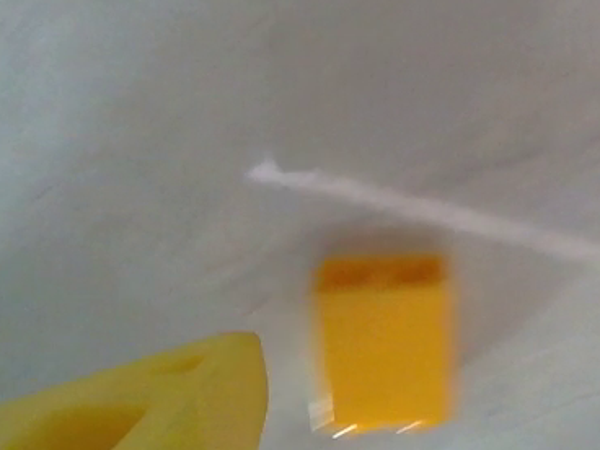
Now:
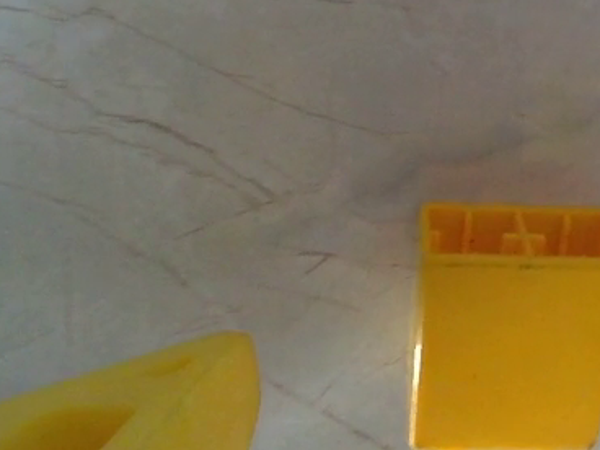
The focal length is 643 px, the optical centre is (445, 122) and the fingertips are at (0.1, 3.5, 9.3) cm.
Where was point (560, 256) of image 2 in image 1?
[406, 283]
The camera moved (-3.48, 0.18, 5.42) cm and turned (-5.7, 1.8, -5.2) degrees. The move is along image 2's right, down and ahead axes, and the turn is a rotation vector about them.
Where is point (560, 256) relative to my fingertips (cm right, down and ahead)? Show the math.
Same point in image 1: (406, 283)
Lens distortion: small
Corrected for the turn = (406, 283) rotated by (5.7, -1.8, 5.2) degrees = (375, 212)
Disparity in x = 375 − 560 = -185 px
Pixels from centre = 375 − 445 = -70 px
Depth = (focal length × move right − pixels from centre × move ahead) / disparity = (643 × (-3.48) − (-70) × 5.42) / (-185) = (-2237.64 − (-379.4)) / (-185) = -1858.24 / (-185) = 10.0 cm
Right of the camera = (x − centre x) × depth / focal length = (560 − 445) × 10.0 / 643 = 1.8 cm
Down from the camera = (y − centre y) × depth / focal length = (256 − 122) × 10.0 / 643 = 2.1 cm
From the fingertips = (right, down, depth) − fingertips = (1.8, 2.1, 10.0) − (0.1, 3.5, 9.3) = (1.7, -1.4, 0.7) cm
Between the fingers? maybe
